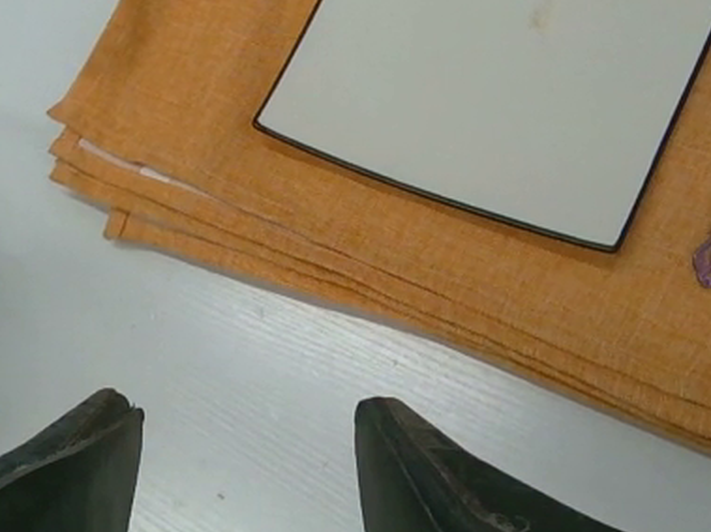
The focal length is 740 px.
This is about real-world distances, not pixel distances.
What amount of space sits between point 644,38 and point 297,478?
30.7 centimetres

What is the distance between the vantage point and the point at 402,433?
0.11 m

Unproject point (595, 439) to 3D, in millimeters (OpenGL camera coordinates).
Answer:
(121, -89, -388)

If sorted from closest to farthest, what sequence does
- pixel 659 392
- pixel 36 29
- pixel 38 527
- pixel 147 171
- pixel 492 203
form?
pixel 38 527 < pixel 659 392 < pixel 492 203 < pixel 147 171 < pixel 36 29

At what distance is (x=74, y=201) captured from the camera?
1.563 feet

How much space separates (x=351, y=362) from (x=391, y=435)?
305 millimetres

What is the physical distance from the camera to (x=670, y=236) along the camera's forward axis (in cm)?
40.5

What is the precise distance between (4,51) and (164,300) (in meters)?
0.24

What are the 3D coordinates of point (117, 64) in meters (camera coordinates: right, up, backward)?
(-0.159, 0.134, -0.481)

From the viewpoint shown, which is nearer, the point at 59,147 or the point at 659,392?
the point at 659,392

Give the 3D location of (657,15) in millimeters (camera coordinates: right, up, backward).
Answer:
(162, 135, -432)

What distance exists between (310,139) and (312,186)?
0.03 m

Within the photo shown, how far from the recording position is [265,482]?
40.5cm

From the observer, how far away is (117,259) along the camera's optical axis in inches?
18.06

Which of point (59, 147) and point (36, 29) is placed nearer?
point (59, 147)

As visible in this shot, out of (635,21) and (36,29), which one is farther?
(36,29)

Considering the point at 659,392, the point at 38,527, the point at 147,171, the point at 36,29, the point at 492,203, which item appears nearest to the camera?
the point at 38,527

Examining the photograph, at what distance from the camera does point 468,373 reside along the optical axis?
1.331ft

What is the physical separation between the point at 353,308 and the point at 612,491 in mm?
162

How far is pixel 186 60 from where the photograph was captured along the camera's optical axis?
0.48m

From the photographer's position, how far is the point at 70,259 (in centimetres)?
46.4

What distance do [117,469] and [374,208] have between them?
1.063ft

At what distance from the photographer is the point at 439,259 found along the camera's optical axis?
419 millimetres
